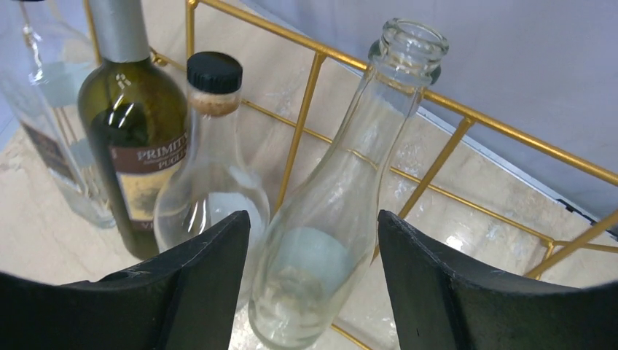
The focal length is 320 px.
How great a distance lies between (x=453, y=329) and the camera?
0.227 ft

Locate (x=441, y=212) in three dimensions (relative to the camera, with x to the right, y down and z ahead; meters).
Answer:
(0.140, 0.037, 0.350)

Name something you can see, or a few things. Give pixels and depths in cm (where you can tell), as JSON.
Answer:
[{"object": "uncapped clear bottle", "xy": [342, 182]}, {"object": "rack", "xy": [466, 120], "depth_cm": 15.9}, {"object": "wine bottle", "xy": [135, 146], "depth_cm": 22.3}, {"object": "black-capped clear bottle", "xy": [208, 182]}]

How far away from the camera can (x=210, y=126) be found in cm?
17.9

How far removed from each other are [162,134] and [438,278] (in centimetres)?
21.4

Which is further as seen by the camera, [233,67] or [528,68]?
[528,68]

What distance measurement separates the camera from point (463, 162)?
1.161 ft

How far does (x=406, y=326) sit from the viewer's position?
103mm

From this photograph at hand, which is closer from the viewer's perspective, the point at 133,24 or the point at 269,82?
the point at 133,24

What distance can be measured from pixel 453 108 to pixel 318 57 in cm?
7.5

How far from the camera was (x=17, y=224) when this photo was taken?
40.9 centimetres

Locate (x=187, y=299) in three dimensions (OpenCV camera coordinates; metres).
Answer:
(-0.032, 0.030, 0.078)

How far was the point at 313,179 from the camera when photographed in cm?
19.9

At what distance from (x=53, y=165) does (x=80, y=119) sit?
10.7 centimetres

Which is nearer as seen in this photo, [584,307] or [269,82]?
[584,307]

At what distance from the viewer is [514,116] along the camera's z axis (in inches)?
11.86

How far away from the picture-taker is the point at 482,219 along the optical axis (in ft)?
1.130

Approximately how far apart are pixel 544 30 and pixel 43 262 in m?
0.572
